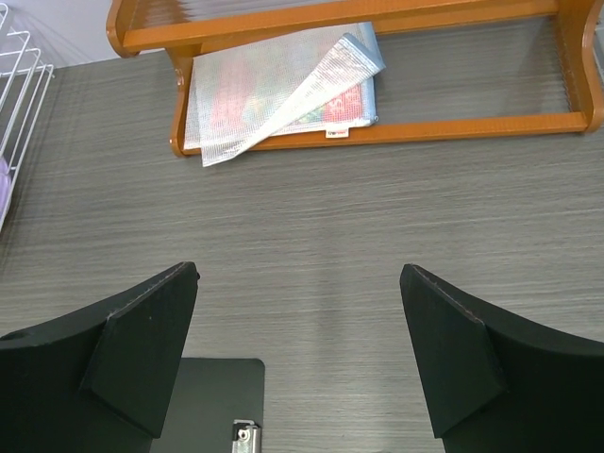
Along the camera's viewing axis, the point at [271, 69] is 47 centimeters out.
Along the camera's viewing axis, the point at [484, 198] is 40 centimeters out.
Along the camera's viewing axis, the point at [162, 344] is 11 centimeters out.
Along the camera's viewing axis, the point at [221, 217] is 46 centimeters out.
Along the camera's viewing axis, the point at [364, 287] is 39 centimeters out.
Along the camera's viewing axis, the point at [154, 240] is 46 centimeters out.
